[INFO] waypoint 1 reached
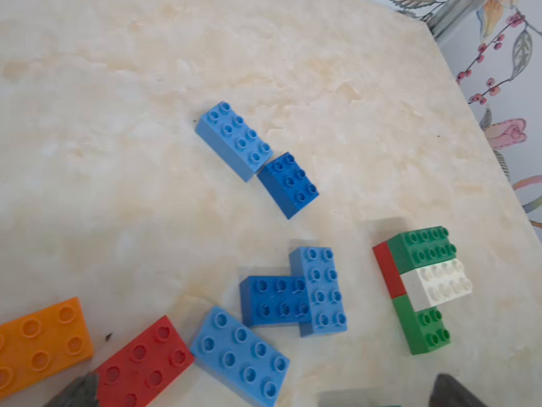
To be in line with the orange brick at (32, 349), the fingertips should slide 11.6cm to the left.
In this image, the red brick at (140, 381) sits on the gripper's left.
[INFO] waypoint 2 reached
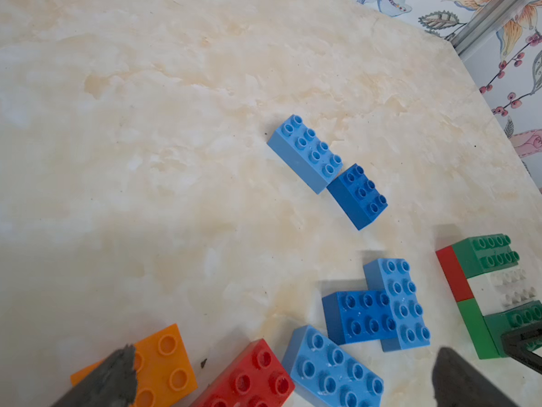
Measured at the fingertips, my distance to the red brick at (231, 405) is 7.9cm.
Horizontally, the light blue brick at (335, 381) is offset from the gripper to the right.
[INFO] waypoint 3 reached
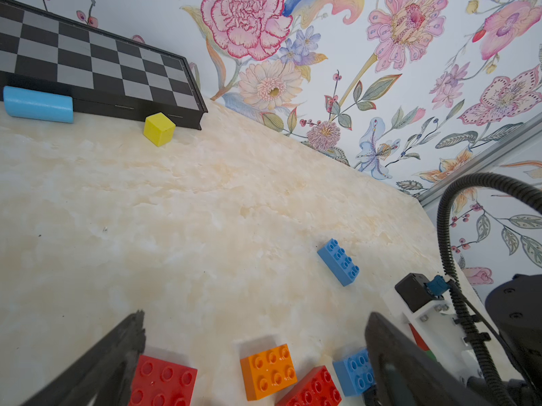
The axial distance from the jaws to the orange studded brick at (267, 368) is 6.2cm.
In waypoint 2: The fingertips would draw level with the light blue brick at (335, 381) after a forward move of 5.1cm.
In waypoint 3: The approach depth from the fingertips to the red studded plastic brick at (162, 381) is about 3.4cm.
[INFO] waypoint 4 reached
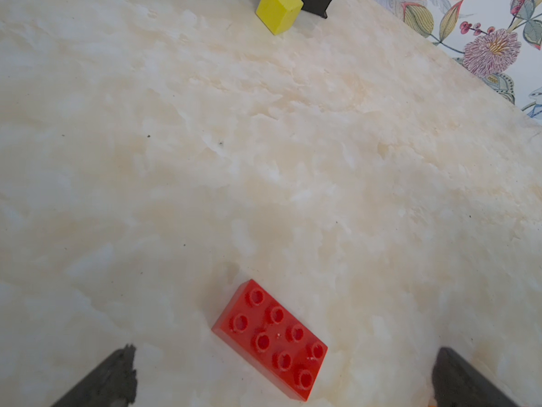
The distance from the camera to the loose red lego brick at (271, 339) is 17.6cm.
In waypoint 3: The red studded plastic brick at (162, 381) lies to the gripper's left.
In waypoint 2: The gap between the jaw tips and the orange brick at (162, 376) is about 8.2cm.
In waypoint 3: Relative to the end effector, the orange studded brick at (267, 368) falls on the right.
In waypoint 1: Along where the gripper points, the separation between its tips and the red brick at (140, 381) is 6.2cm.
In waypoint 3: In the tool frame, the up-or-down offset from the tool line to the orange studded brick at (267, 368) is 14.5cm down.
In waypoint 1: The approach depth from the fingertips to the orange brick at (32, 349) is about 5.9cm.
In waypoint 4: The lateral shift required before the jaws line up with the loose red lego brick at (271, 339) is 0.8cm to the left.
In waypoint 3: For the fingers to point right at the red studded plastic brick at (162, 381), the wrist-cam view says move down.
